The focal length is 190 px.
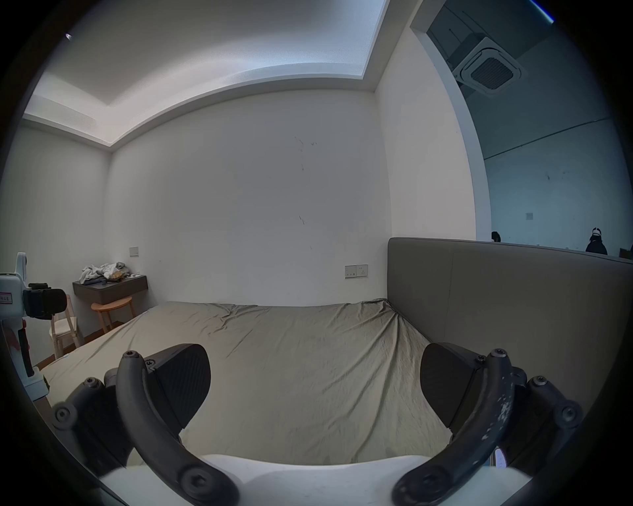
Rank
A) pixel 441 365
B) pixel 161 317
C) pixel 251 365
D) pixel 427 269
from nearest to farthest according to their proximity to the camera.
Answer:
pixel 441 365 → pixel 251 365 → pixel 427 269 → pixel 161 317

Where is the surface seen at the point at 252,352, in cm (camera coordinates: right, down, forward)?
(-30.5, 47.3, 78.0)

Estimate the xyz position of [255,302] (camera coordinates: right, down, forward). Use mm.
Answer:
(-483, 387, 1394)

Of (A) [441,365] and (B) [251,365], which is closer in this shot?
(A) [441,365]

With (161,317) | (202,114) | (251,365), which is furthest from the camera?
(202,114)

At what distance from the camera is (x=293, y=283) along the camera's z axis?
4.537 feet

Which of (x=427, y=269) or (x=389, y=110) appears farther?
(x=389, y=110)

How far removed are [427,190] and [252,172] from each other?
1.212 m

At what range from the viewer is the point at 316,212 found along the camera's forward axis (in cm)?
133.9

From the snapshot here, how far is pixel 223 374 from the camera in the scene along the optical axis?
597mm

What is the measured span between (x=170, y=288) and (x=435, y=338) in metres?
2.017

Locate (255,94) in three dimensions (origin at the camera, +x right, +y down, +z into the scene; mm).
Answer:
(-553, -1433, 1229)

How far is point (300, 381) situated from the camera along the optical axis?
0.598 metres

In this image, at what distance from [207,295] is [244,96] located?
71.45 inches

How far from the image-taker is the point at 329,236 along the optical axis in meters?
1.354

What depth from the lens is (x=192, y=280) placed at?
1374 mm

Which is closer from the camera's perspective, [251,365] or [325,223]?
[251,365]

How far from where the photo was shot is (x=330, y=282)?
54.53 inches

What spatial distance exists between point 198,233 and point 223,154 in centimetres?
68.1

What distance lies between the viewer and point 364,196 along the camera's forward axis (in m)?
1.329

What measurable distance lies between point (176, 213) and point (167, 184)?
32.7 cm

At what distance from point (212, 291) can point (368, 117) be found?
1.961 m

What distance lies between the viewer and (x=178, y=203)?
1312mm
